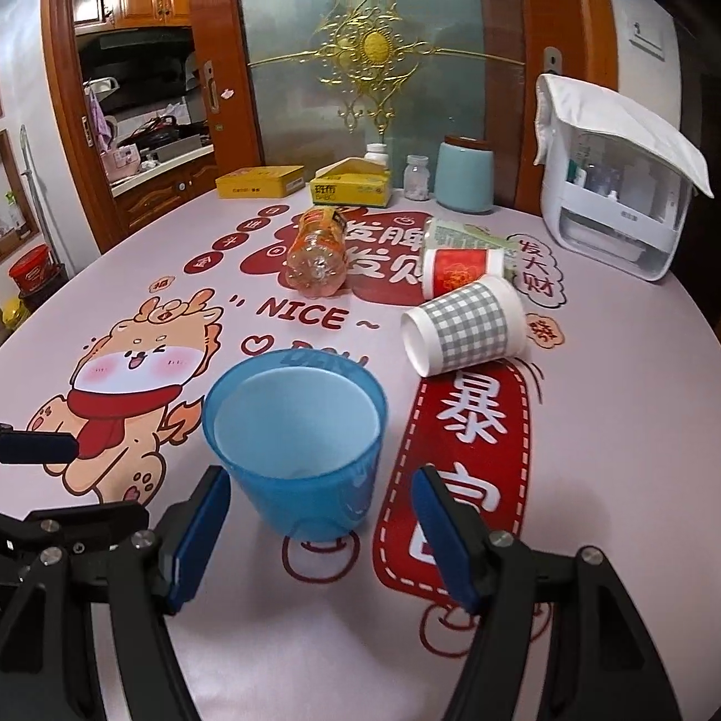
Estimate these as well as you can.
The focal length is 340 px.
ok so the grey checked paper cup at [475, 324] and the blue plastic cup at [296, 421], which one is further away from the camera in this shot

grey checked paper cup

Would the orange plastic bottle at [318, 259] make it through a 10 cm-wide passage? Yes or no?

Yes

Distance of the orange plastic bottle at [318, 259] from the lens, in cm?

31.3

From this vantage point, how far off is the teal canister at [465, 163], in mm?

442

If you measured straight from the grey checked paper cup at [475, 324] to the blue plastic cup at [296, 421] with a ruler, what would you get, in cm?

16.0

